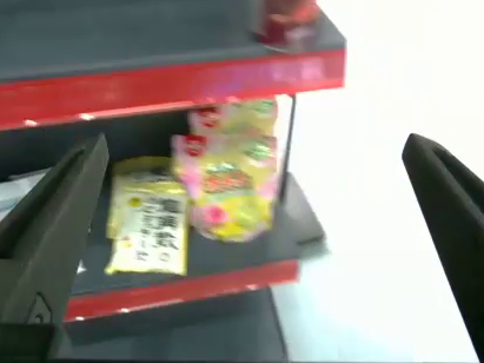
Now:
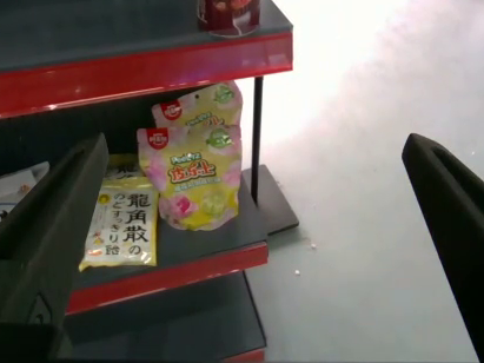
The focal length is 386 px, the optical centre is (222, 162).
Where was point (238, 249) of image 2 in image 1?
[268, 264]
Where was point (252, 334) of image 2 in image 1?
[272, 348]
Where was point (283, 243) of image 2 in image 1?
[309, 255]
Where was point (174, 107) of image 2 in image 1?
[212, 115]
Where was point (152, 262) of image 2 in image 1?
[181, 270]
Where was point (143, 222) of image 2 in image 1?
[173, 228]
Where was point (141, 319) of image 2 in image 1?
[163, 324]
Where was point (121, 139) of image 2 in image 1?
[158, 144]
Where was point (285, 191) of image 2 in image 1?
[314, 202]
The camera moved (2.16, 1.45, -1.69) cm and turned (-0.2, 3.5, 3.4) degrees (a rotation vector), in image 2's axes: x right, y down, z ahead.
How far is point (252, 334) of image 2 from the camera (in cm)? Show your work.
Match in image 1: (272, 348)
Lens distortion: small
With the camera's turn undone = (272, 348) rotated by (0.2, -3.5, -3.4) degrees = (259, 343)
Shift in y = 343 - 334 = 9 px, too small to triangulate
Estimated depth ≈ 101.2 cm
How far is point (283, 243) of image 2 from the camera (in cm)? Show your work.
Match in image 1: (309, 255)
Lens distortion: small
With the camera's turn undone = (309, 255) rotated by (0.2, -3.5, -3.4) degrees = (290, 248)
Shift in x = 290 - 283 = 7 px, too small to triangulate
Estimated depth ≈ 137.4 cm
